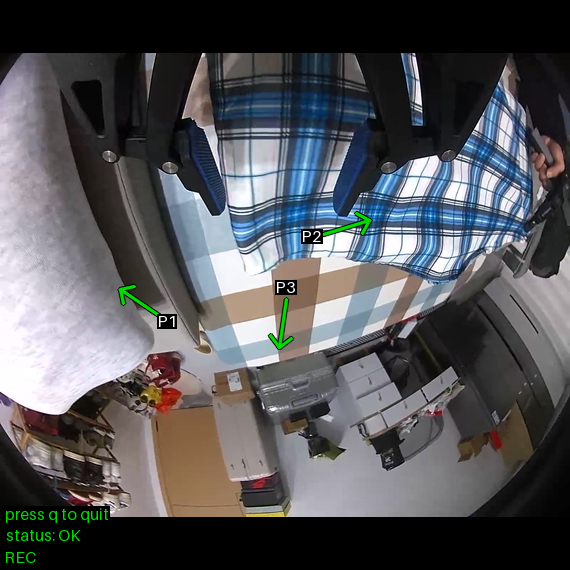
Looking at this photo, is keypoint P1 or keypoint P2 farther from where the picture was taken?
Keypoint P2 is further.
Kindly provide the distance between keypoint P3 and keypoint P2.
Best guess: 10.6 inches.
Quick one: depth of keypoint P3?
Its depth is about 14.8 inches.
